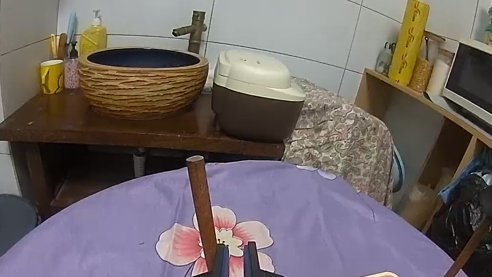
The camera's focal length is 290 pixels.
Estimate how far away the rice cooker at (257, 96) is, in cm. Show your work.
Physical size: about 22.1 cm
Endpoints: (212, 91), (303, 103)
Size in pixels = sqrt((303 - 212)^2 + (103 - 91)^2) = 92 px
Distance from the camera = focal length * physical size / size in pixels = 290 * 22.1 / 92 = 69.7 cm
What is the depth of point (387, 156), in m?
0.834
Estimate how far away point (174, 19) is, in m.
0.932
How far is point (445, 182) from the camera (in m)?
0.941
